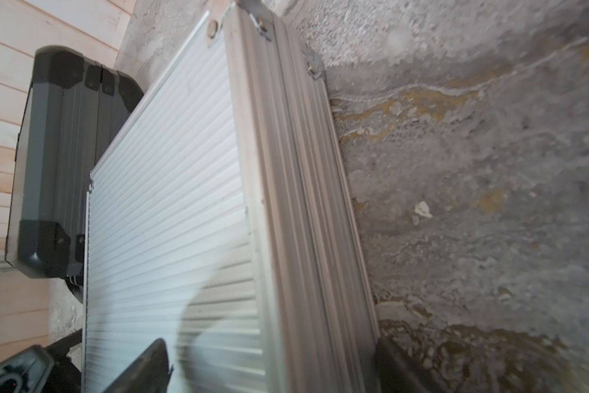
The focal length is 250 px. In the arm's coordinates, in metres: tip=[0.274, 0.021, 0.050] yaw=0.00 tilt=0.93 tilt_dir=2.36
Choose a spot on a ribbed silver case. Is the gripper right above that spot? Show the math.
Ribbed silver case: pixel (225, 259)
Going straight down, the gripper lands at: (276, 354)
Error right in the image ~ -0.004 m
Error up in the image ~ 0.033 m
Image right, in the arm's axes = (cos(yaw), sin(yaw)) = (cos(0.00), sin(0.00)) = (1.000, 0.000)
Image up, in the arm's axes = (-sin(yaw), cos(yaw)) = (0.000, 1.000)
Move = error right * image right + error up * image up = -0.004 * (1.000, 0.000) + 0.033 * (0.000, 1.000) = (-0.004, 0.033) m
Goal = tip + move = (0.274, 0.021) + (-0.004, 0.033) = (0.270, 0.054) m
Distance to move = sqrt((-0.004)**2 + 0.033**2) = 0.033 m
Lined up (within 0.02 m)? 0.033 >= 0.02, so no
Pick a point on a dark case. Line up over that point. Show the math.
Dark case: pixel (83, 98)
Going straight down, the gripper lands at: (276, 354)
Error right in the image ~ -0.238 m
Error up in the image ~ 0.176 m
Image right, in the arm's axes = (cos(yaw), sin(yaw)) = (cos(0.00), sin(0.00)) = (1.000, 0.000)
Image up, in the arm's axes = (-sin(yaw), cos(yaw)) = (0.000, 1.000)
Move = error right * image right + error up * image up = -0.238 * (1.000, 0.000) + 0.176 * (0.000, 1.000) = (-0.238, 0.176) m
Goal = tip + move = (0.274, 0.021) + (-0.238, 0.176) = (0.036, 0.197) m
Distance to move = sqrt((-0.238)**2 + 0.176**2) = 0.296 m
Lined up before moving (within 0.02 m)? 0.296 >= 0.02, so no
